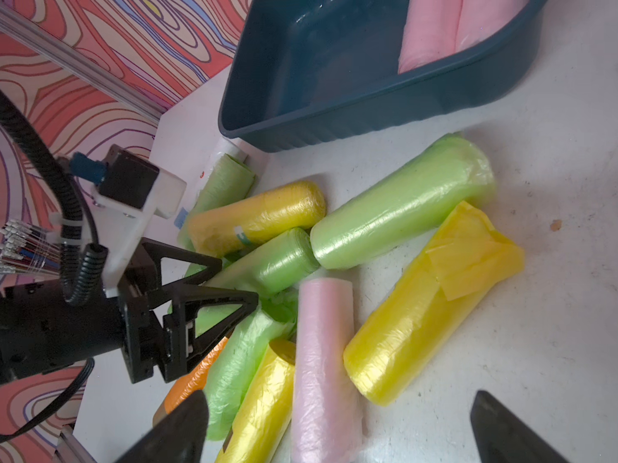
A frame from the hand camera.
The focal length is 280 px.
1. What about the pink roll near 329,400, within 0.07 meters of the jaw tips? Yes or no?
No
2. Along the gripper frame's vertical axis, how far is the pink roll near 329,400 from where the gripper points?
10.6 centimeters down
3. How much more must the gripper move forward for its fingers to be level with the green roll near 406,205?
14.7 centimeters
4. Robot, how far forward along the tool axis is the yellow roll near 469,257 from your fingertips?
9.6 centimeters
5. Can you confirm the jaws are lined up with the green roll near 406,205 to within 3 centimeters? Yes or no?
No
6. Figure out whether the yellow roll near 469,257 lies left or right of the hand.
Right
